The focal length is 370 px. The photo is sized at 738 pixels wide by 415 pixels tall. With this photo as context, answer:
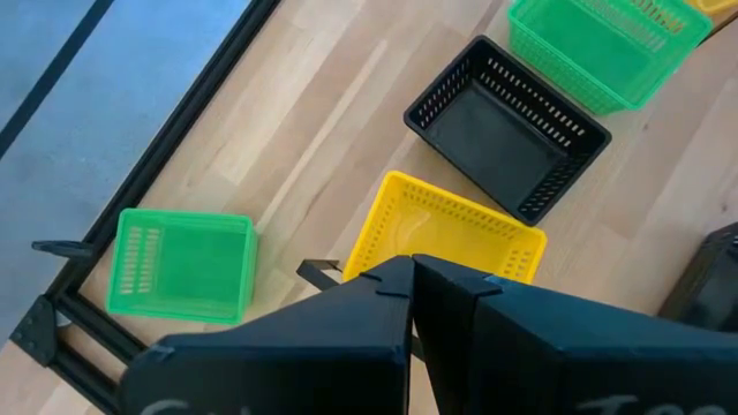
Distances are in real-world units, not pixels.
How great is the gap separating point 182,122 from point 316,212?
0.677ft

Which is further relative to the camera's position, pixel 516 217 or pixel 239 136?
pixel 239 136

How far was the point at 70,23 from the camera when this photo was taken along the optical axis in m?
1.453

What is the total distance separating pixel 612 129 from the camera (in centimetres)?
42.6

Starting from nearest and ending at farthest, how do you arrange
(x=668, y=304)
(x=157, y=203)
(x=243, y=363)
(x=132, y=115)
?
(x=243, y=363)
(x=668, y=304)
(x=157, y=203)
(x=132, y=115)

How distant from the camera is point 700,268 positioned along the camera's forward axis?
0.375m

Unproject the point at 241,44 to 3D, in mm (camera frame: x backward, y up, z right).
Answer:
(-478, 214, -168)

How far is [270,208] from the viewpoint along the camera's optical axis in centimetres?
45.1

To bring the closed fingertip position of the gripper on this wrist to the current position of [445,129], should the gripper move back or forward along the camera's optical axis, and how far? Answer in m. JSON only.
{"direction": "forward", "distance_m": 0.298}

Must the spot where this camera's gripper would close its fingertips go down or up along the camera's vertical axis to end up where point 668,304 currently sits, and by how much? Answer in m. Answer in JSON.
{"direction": "down", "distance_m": 0.080}

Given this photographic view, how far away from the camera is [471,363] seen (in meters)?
0.056

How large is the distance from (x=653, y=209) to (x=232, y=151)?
0.496 m

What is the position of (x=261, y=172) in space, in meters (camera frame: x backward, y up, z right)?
(-0.458, 0.047, -0.135)

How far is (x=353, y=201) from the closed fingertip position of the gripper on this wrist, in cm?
33.7

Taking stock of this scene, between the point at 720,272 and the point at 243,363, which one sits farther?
the point at 720,272

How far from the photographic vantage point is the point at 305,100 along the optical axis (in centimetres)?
46.6

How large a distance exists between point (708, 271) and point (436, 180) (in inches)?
11.06

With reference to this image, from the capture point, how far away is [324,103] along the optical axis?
18.25 inches

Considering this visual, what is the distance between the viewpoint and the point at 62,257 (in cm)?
45.0

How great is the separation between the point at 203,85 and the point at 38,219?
1.332 m

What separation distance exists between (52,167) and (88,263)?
126.4 cm

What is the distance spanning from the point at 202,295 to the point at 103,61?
144.8cm

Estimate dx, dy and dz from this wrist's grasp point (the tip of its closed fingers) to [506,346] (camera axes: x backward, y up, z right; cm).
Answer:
(5.7, 0.0, 0.9)

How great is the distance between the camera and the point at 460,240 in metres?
0.395

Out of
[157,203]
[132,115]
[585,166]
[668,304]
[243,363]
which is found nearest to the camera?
[243,363]

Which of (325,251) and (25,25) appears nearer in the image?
(325,251)

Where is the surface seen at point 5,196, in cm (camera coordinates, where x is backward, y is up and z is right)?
(-136.2, 5.1, -135.0)
